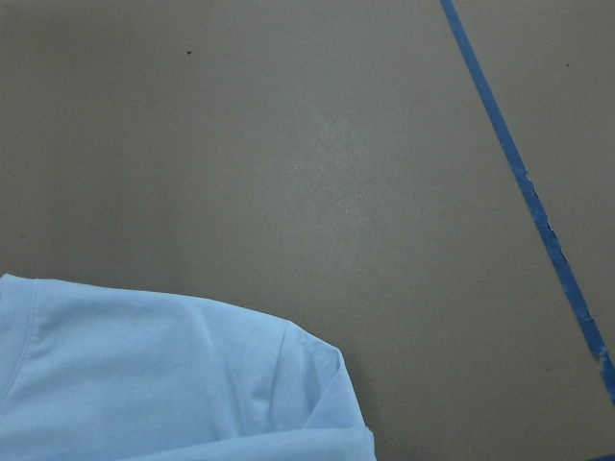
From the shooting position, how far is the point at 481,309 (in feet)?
0.87

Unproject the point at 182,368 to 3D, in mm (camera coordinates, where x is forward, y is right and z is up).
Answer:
(245, -70, -77)

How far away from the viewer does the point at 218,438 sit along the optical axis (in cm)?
23.1

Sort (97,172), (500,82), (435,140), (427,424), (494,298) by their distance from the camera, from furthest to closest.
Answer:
1. (500,82)
2. (435,140)
3. (97,172)
4. (494,298)
5. (427,424)

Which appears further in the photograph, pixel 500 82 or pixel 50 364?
pixel 500 82

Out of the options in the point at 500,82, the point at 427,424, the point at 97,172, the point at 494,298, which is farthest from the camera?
the point at 500,82

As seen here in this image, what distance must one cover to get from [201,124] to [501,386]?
254 millimetres

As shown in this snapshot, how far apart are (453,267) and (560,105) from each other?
0.539 feet

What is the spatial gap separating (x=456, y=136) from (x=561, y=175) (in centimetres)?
7.6

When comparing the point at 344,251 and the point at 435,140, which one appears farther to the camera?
the point at 435,140

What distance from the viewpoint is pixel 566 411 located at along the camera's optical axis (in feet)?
0.80

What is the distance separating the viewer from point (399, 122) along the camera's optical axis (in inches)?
12.67

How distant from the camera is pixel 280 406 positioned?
0.24 meters

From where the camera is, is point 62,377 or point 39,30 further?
point 39,30

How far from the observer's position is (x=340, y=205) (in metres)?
0.29

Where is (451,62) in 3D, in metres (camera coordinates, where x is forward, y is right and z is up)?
(0.348, 0.111, 0.130)

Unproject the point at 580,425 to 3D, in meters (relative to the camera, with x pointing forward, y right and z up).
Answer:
(0.240, 0.148, -0.107)

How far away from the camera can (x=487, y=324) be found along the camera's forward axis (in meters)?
0.26

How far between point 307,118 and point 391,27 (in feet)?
0.38

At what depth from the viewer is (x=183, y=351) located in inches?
9.79

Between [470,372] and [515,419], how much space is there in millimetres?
32

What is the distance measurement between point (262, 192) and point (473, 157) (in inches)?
5.87

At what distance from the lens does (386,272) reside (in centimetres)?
27.4
